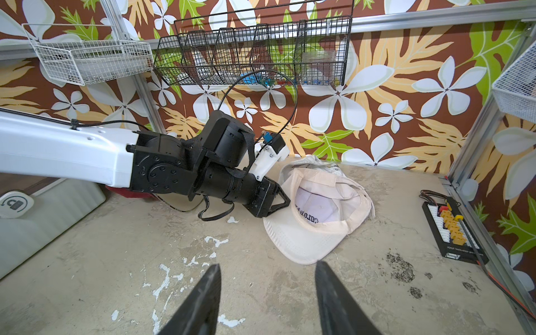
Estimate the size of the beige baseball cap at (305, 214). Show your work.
Physical size ~ 26.3 cm
Edges: (273, 242), (349, 178)
Size in the image = sqrt((349 - 273)**2 + (242 - 178)**2) = 99 px
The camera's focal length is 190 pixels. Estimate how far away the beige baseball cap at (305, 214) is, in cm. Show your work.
Distance = focal length * physical size / size in the image = 190 * 26.3 / 99 = 50.5 cm
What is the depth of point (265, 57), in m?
0.61
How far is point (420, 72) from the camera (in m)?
0.50
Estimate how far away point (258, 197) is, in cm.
34.5
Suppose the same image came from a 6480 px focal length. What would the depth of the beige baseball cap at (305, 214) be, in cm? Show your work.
Distance = focal length * physical size / size in the image = 6480 * 26.3 / 99 = 1721.5 cm
